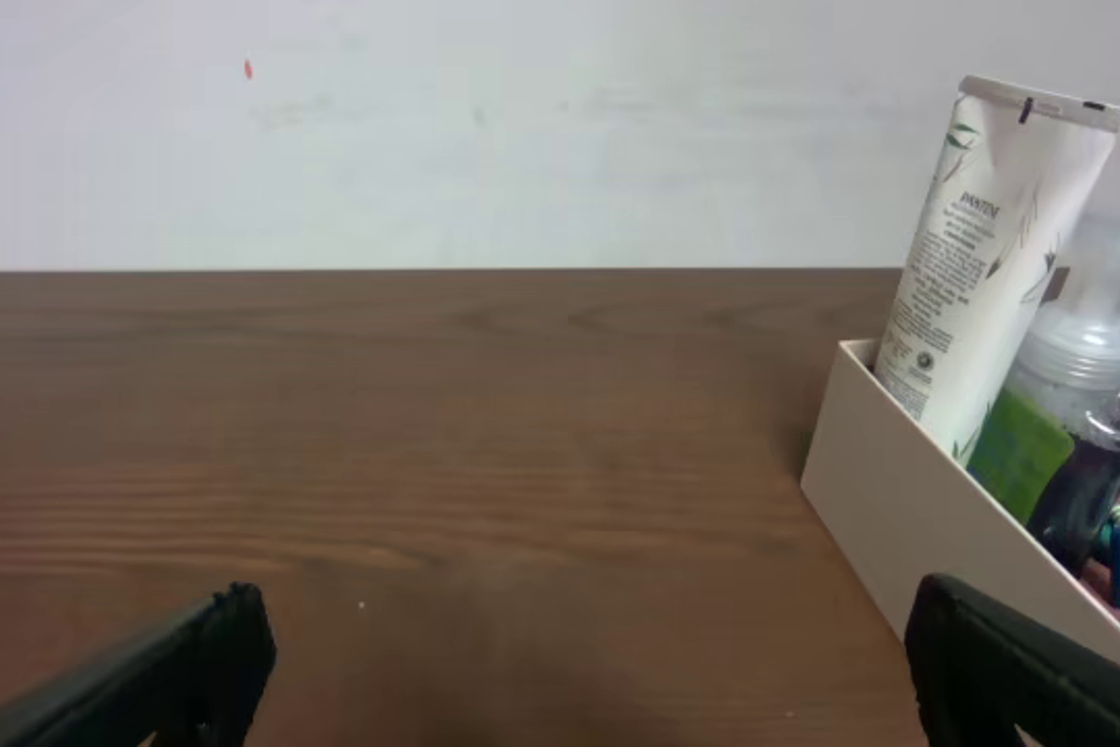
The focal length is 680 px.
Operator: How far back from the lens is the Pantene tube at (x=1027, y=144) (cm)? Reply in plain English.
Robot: The z-distance from the camera to the Pantene tube at (x=1027, y=144) is 23.7 centimeters.
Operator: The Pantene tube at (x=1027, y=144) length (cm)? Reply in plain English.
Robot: Tip to tip, the Pantene tube at (x=1027, y=144) measures about 12.7 centimeters.
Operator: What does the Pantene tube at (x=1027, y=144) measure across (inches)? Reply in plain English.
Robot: Measured across, the Pantene tube at (x=1027, y=144) comes to 2.1 inches.
